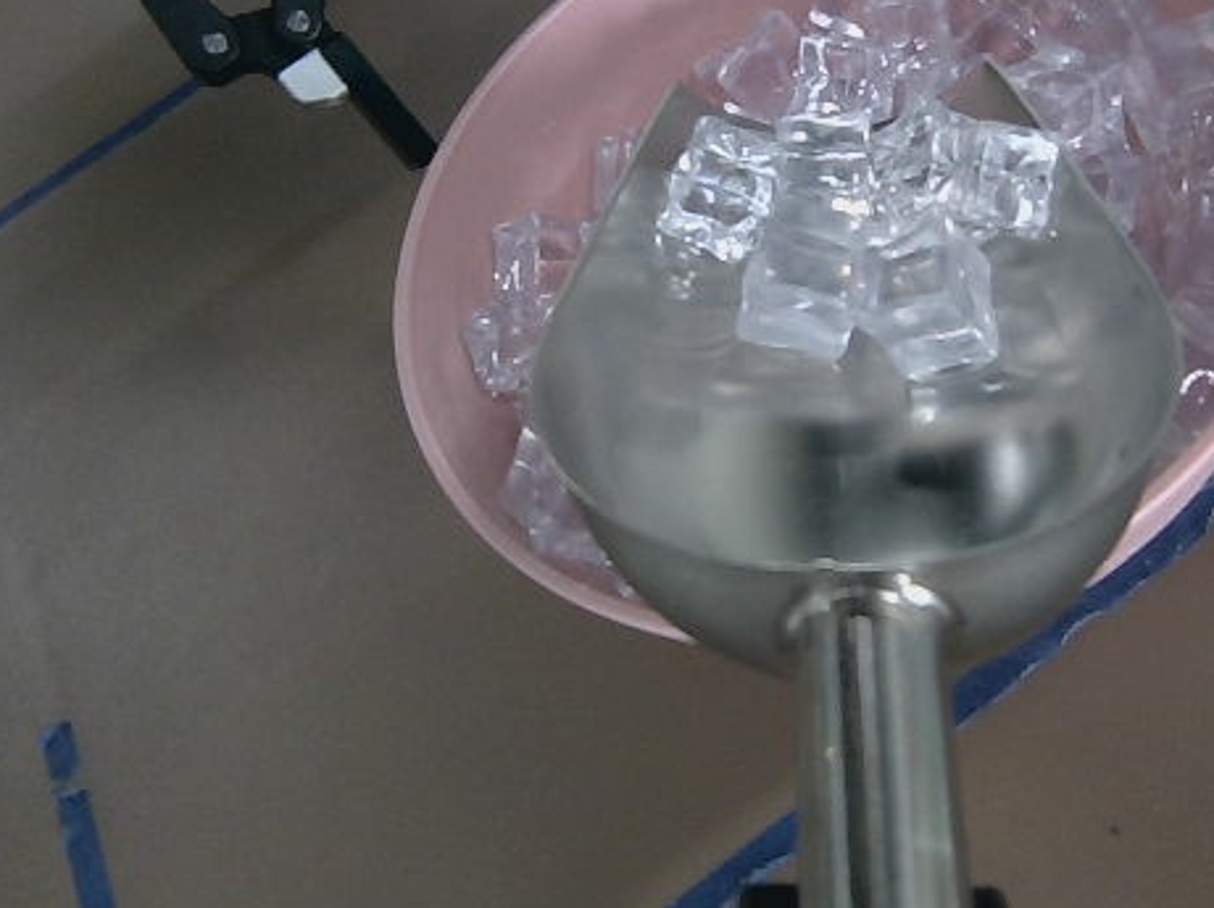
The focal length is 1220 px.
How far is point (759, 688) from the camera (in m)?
0.306
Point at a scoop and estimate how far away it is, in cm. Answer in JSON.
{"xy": [851, 527], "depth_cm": 15.5}
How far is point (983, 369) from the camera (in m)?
0.175
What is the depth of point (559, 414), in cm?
17.5
